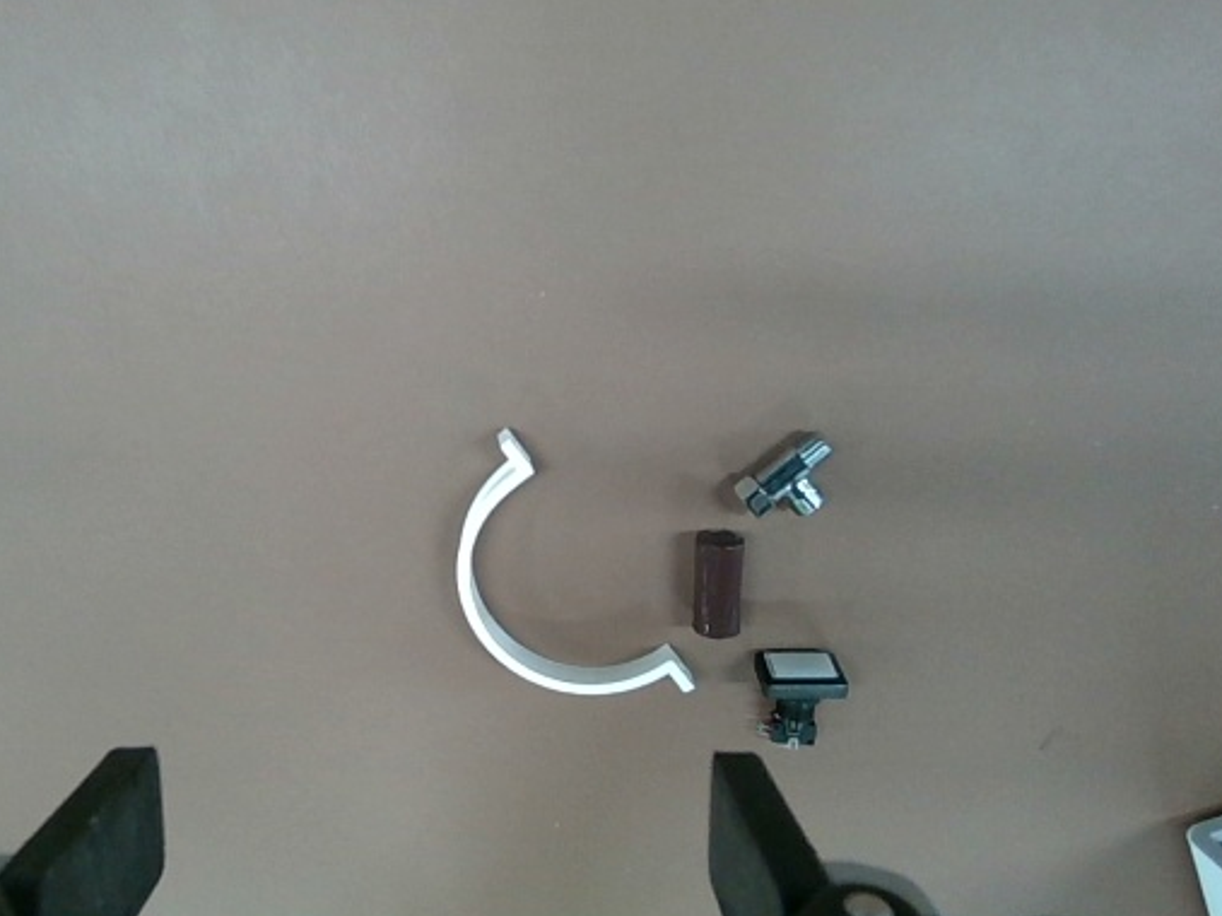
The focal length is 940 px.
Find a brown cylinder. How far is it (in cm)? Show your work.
Position in the image: (719, 548)
Endpoints: (716, 637), (720, 531)
Size in the image = sqrt((720 - 716)^2 + (637 - 531)^2) = 106 px
True size: about 6.5 cm
Depth = focal length * true size / size in the image = 940 * 6.5 / 106 = 57.6 cm
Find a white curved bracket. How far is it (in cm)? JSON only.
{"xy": [661, 664], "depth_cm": 58.1}
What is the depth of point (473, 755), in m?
0.62
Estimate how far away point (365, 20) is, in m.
0.51
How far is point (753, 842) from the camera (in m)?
0.12
